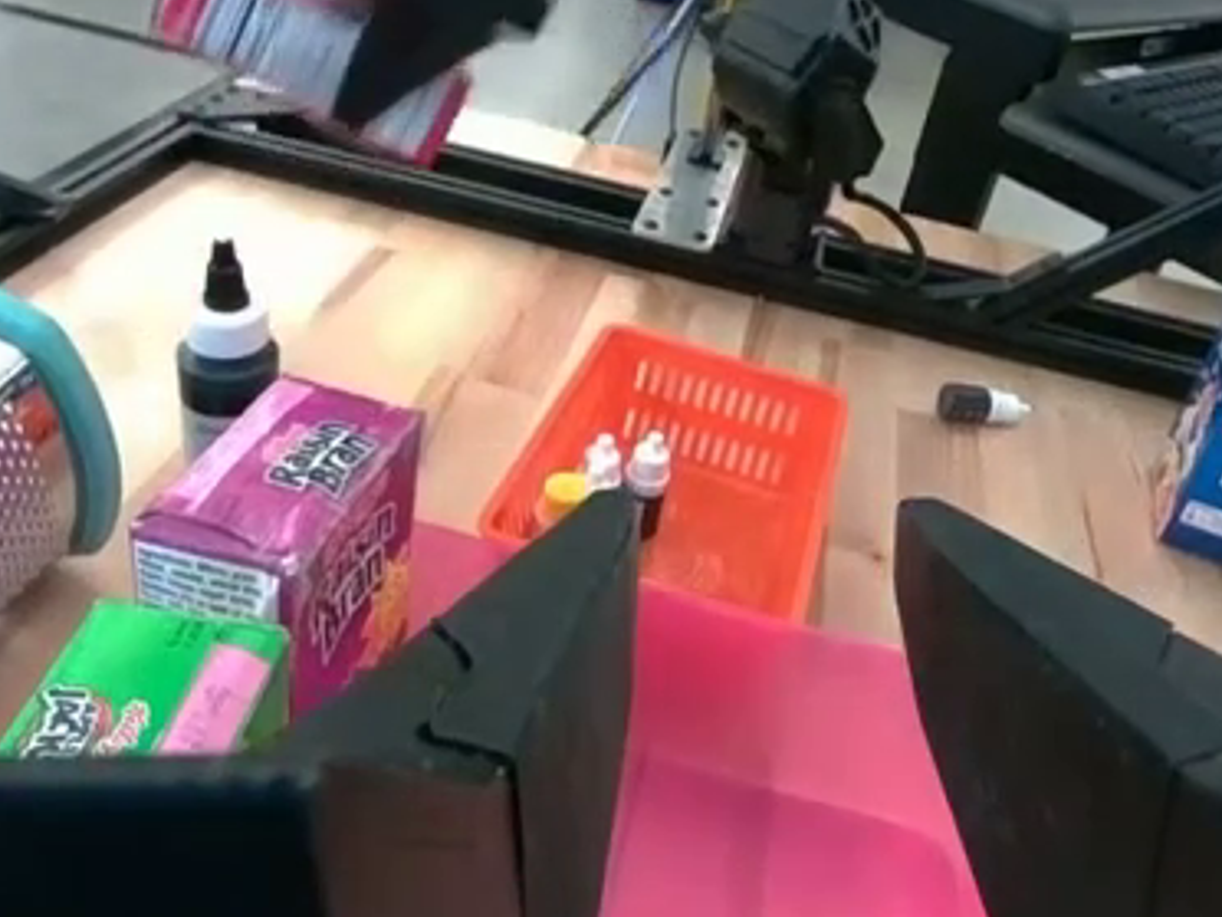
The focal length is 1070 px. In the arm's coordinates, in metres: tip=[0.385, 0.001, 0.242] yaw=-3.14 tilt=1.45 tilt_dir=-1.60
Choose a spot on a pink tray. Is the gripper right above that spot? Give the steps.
Pink tray: pixel (767, 734)
Going straight down, the gripper lands: below the image
Offset right in the image ≈ 0.061 m
Offset up in the image ≈ 0.166 m
Image right, in the arm's axes = (cos(yaw), sin(yaw)) = (cos(-3.14), sin(-3.14)) = (-1.000, -0.002)
Image up, in the arm's axes = (-sin(yaw), cos(yaw)) = (0.002, -1.000)
Move = offset right * image right + offset up * image up = 0.061 * (-1.000, -0.002) + 0.166 * (0.002, -1.000) = (-0.061, -0.166) m
New position = tip + move = (0.385, 0.001) + (-0.061, -0.166) = (0.324, -0.165) m
Length of the move = sqrt((-0.061)^2 + (-0.166)^2) = 0.177 m
Lined up (within 0.02 m)? 0.177 >= 0.02, so no
